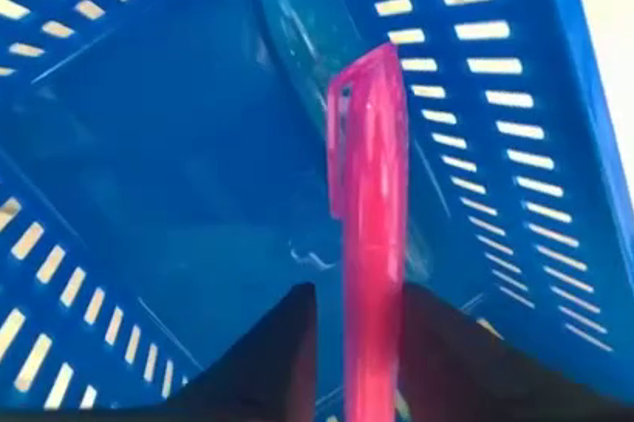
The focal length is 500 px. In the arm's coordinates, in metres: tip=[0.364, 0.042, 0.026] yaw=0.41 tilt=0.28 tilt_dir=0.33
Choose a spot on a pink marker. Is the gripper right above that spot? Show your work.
Pink marker: at (371, 248)
Going straight down, the gripper lands at: (359, 304)
Offset right in the picture ≈ -0.001 m
Offset up in the picture ≈ 0.017 m
Picture right, in the arm's axes = (cos(yaw), sin(yaw)) = (cos(0.41), sin(0.41)) = (0.917, 0.399)
Picture up, in the arm's axes = (-sin(yaw), cos(yaw)) = (-0.399, 0.917)
Move = offset right · picture right + offset up · picture up = -0.001 · (0.917, 0.399) + 0.017 · (-0.399, 0.917) = (-0.008, 0.015) m
New position = tip + move = (0.364, 0.042) + (-0.008, 0.015) = (0.356, 0.057) m
Distance to move = √((-0.008)² + 0.015²) = 0.017 m
Lined up (within 0.02 m)? 0.017 < 0.02, so yes
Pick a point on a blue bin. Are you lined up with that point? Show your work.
Blue bin: at (130, 170)
Going straight down, the gripper lands at: (359, 304)
Offset right in the picture ≈ -0.046 m
Offset up in the picture ≈ 0.023 m
Picture right, in the arm's axes = (cos(yaw), sin(yaw)) = (cos(0.41), sin(0.41)) = (0.917, 0.399)
Picture up, in the arm's axes = (-sin(yaw), cos(yaw)) = (-0.399, 0.917)
Move = offset right · picture right + offset up · picture up = -0.046 · (0.917, 0.399) + 0.023 · (-0.399, 0.917) = (-0.051, 0.003) m
New position = tip + move = (0.364, 0.042) + (-0.051, 0.003) = (0.313, 0.045) m
Distance to move = √((-0.051)² + 0.003²) = 0.051 m
Lined up (within 0.02 m)? 0.051 ≥ 0.02, so no
